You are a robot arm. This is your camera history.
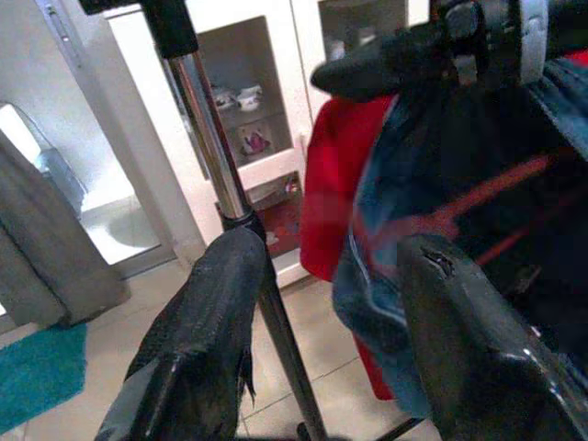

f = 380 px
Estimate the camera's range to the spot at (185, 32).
20.9 centimeters
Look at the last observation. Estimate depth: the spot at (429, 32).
18.1 centimeters
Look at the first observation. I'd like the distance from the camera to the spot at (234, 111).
94.4 centimeters
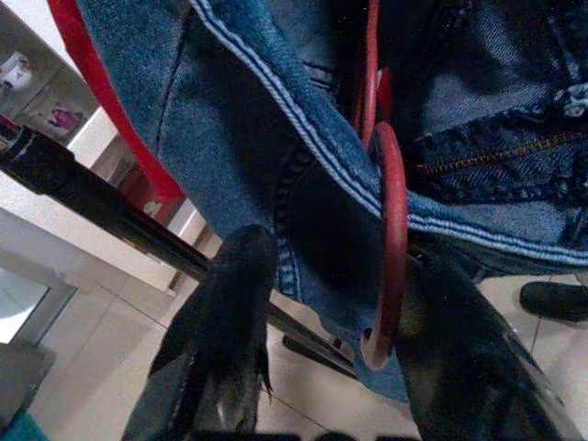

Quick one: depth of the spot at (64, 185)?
22.7 centimeters
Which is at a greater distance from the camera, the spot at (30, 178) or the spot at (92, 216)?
the spot at (92, 216)
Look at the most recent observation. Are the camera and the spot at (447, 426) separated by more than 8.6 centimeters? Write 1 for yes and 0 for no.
0
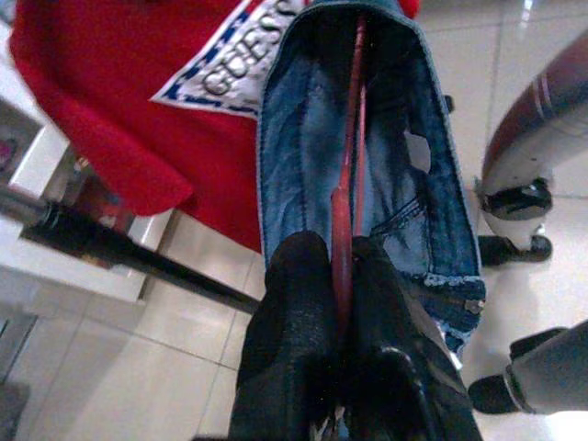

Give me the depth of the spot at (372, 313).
6.4 centimeters
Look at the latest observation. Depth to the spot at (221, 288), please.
43.6 centimeters
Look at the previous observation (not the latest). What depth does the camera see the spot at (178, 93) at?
12.9 centimeters
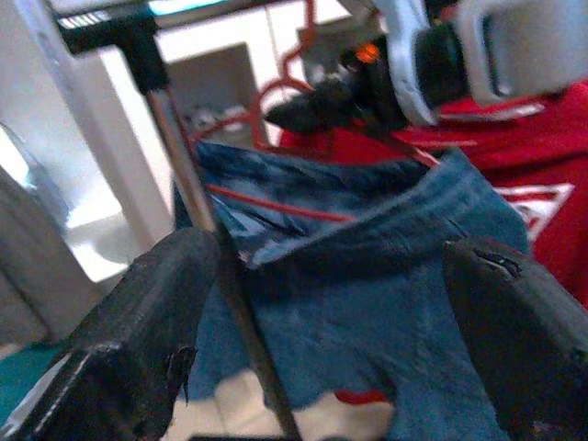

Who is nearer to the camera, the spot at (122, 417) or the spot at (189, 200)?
the spot at (122, 417)
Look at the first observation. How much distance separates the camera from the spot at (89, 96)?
111.0 centimeters
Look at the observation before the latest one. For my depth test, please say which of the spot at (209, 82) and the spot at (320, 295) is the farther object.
the spot at (209, 82)
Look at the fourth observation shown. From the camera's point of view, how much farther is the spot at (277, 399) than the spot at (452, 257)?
37.6 centimeters
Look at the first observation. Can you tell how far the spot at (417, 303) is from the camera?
8.5 centimeters
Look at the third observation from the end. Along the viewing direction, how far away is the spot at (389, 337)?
8.1 centimeters
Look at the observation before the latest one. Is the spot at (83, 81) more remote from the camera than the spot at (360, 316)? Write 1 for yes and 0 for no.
1
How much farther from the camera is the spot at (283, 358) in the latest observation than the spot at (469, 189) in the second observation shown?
29.7 centimeters
